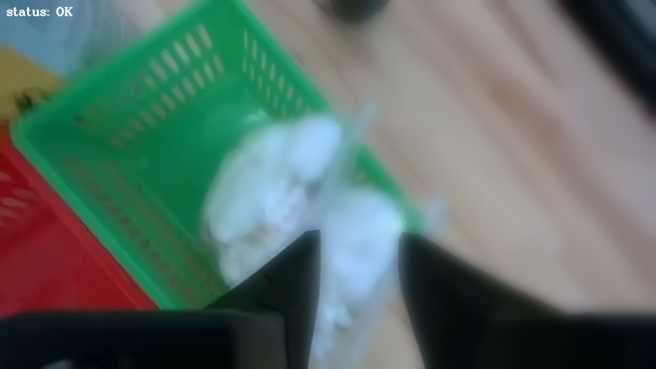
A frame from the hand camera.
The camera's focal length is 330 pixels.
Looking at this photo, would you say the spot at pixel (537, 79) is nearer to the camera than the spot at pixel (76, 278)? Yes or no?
no
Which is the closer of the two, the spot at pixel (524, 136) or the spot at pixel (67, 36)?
the spot at pixel (67, 36)
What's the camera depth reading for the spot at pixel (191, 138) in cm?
19.8 cm
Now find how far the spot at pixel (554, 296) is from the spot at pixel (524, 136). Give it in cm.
11.3 cm
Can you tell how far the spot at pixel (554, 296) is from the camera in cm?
22.8 cm
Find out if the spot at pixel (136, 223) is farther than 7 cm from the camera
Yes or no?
yes
